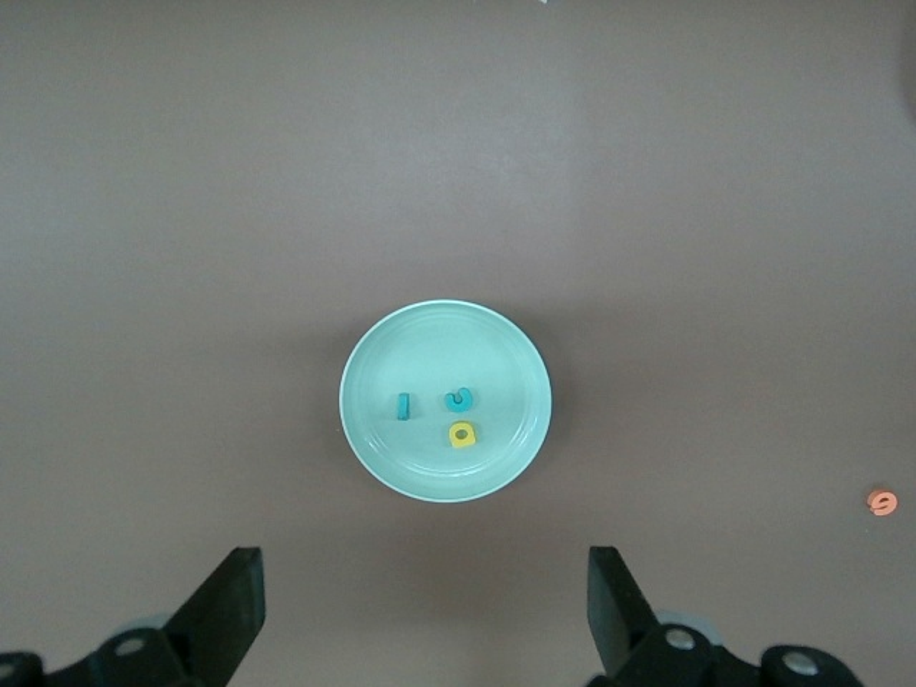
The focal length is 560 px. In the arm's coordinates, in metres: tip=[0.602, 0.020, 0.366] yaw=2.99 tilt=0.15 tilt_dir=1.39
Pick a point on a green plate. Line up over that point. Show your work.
Green plate: pixel (434, 349)
Going straight down, the gripper lands at: (452, 323)
Gap right in the image ~ -0.018 m
Gap up in the image ~ -0.025 m
Image right, in the arm's axes = (cos(yaw), sin(yaw)) = (cos(2.99), sin(2.99)) = (-0.989, 0.151)
Image up, in the arm's axes = (-sin(yaw), cos(yaw)) = (-0.151, -0.989)
Move = gap right * image right + gap up * image up = -0.018 * (-0.989, 0.151) + (-0.025) * (-0.151, -0.989) = (0.022, 0.022) m
New position = tip + move = (0.602, 0.020) + (0.022, 0.022) = (0.624, 0.042) m
Distance to move = sqrt(0.022**2 + 0.022**2) = 0.031 m
Lined up already (within 0.02 m)? 0.031 >= 0.02, so no
